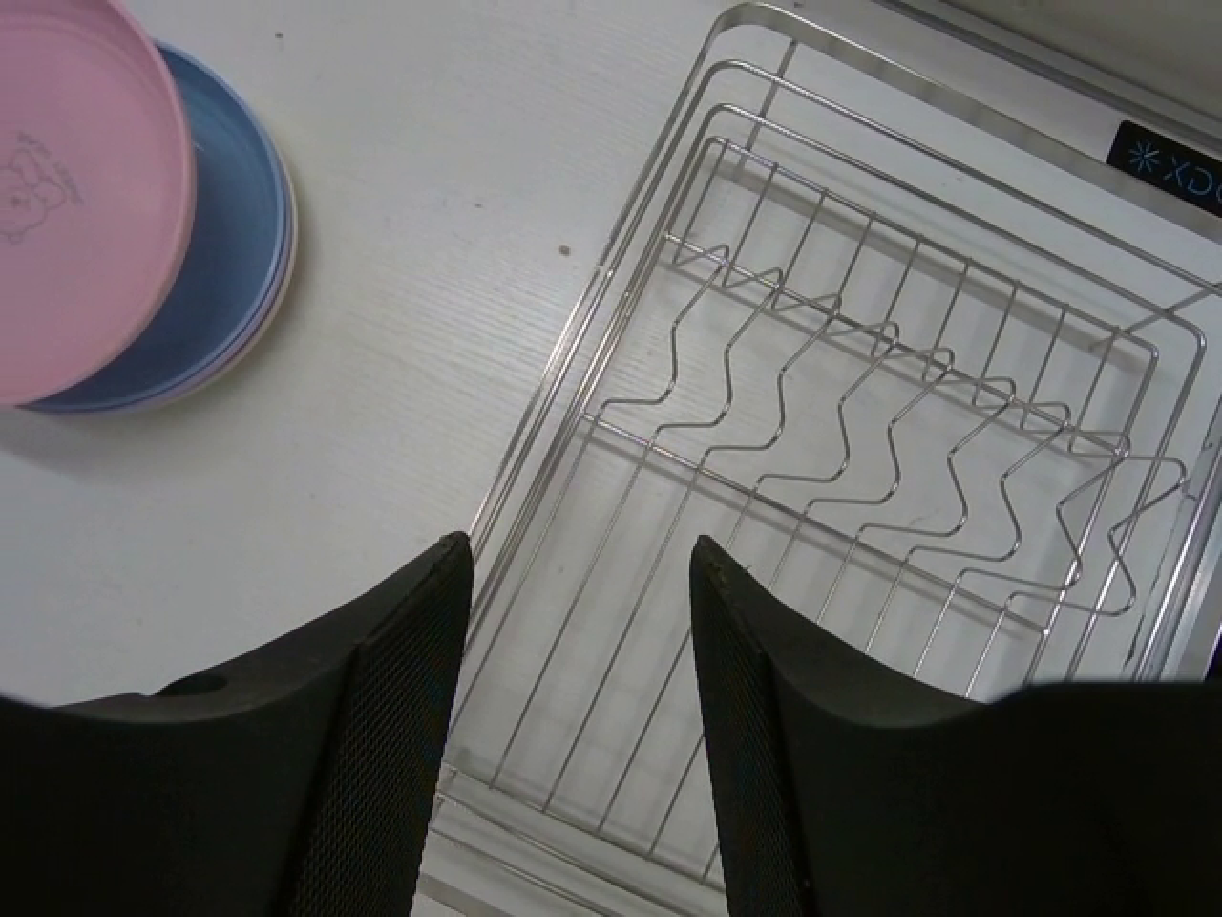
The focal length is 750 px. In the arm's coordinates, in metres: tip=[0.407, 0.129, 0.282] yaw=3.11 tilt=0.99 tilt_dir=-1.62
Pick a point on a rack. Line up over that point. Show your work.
Rack: pixel (879, 478)
Going straight down, the gripper lands at: (584, 549)
Gap right in the image ≈ 0.165 m
Gap up in the image ≈ 0.041 m
Image right, in the arm's axes = (cos(yaw), sin(yaw)) = (cos(3.11), sin(3.11)) = (-1.000, 0.032)
Image up, in the arm's axes = (-sin(yaw), cos(yaw)) = (-0.032, -1.000)
Move = gap right * image right + gap up * image up = 0.165 * (-1.000, 0.032) + 0.041 * (-0.032, -1.000) = (-0.166, -0.036) m
Target = tip + move = (0.407, 0.129) + (-0.166, -0.036) = (0.241, 0.093) m
Distance to move = sqrt((-0.166)^2 + (-0.036)^2) = 0.170 m
Lined up already (within 0.02 m)? 0.170 >= 0.02, so no
